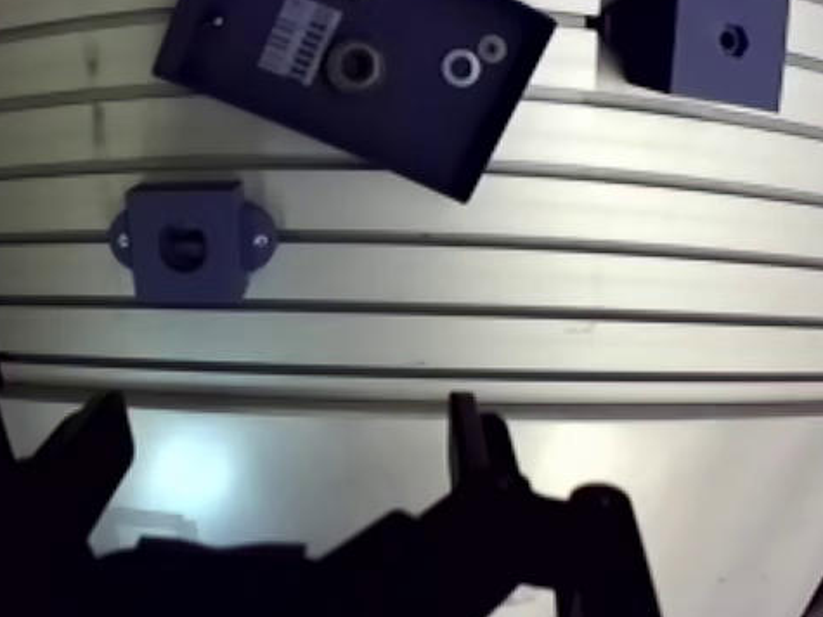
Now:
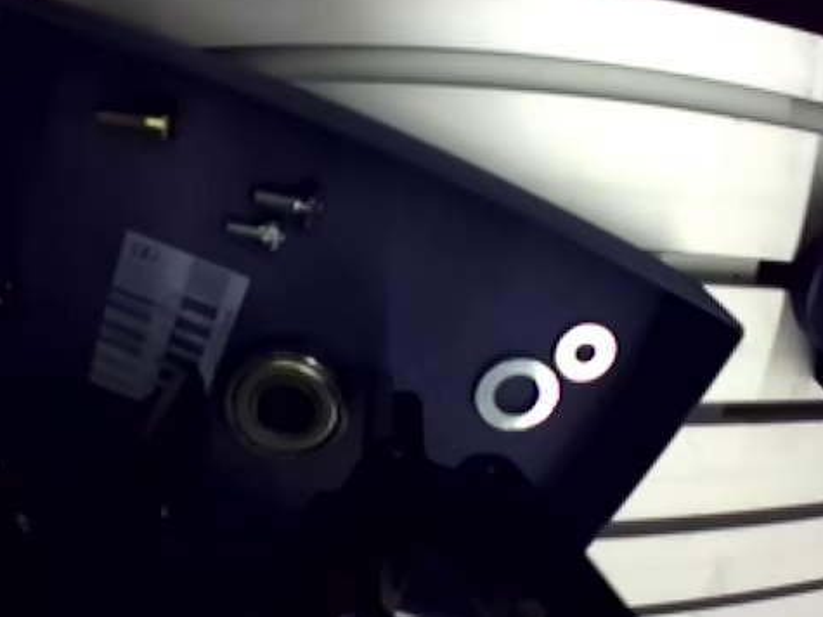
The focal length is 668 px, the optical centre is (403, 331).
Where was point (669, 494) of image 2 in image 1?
[547, 145]
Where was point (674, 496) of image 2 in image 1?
[549, 147]
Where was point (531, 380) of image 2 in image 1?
[467, 60]
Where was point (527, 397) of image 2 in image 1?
[466, 69]
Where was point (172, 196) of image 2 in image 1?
out of view
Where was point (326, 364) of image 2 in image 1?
[374, 52]
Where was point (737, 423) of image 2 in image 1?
[586, 104]
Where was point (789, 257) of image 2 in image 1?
[597, 13]
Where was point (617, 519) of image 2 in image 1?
[527, 159]
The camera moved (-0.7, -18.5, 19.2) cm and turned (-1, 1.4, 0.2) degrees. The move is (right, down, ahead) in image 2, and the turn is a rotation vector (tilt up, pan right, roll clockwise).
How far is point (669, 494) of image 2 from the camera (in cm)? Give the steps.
Same point in image 1: (547, 145)
Lens distortion: too large to triangulate
Depth ~ 21.6 cm
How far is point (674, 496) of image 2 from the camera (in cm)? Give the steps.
Same point in image 1: (549, 147)
Lens distortion: too large to triangulate
Depth ~ 21.7 cm
